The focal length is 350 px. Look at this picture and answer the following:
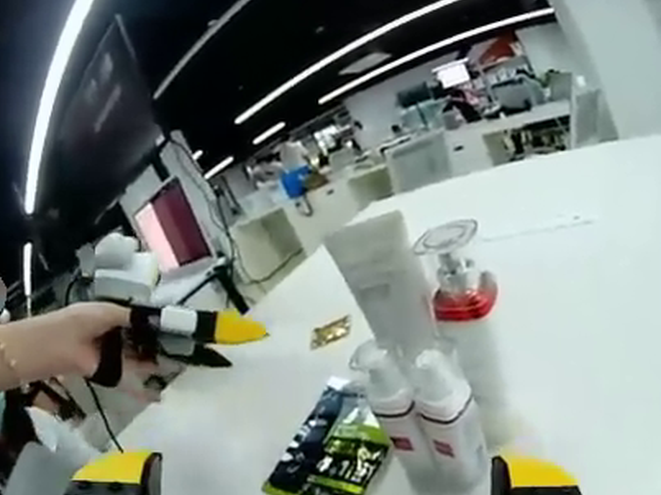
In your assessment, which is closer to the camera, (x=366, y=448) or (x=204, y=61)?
(x=366, y=448)

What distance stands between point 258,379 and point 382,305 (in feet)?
1.07

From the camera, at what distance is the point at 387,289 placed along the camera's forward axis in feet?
0.72

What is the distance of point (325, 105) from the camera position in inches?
218.40

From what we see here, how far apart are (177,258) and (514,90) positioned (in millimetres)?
3991

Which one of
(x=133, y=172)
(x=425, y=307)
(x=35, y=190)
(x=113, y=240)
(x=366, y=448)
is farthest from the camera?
(x=35, y=190)

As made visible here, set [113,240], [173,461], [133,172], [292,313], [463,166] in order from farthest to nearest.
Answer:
[463,166]
[133,172]
[292,313]
[173,461]
[113,240]

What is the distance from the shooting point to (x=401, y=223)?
20.4cm

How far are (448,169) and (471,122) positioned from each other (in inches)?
65.32

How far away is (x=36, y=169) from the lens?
92.54 inches

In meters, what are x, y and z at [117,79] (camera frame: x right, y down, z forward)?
(-0.472, -0.408, 0.616)

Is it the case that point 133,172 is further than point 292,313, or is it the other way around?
point 133,172

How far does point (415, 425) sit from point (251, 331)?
167mm

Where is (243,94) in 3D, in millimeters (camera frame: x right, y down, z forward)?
(-1242, -2322, 4693)

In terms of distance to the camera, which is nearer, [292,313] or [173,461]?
[173,461]

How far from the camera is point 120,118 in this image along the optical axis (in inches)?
26.28

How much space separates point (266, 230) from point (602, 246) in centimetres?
373.7

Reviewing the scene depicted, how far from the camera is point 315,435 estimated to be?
30.7 centimetres

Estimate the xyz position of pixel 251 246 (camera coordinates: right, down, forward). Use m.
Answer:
(-0.886, -0.019, 3.858)

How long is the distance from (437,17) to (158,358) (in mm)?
5647

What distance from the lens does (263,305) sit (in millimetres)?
788

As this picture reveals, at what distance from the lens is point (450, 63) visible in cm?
443.5

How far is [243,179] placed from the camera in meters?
5.55
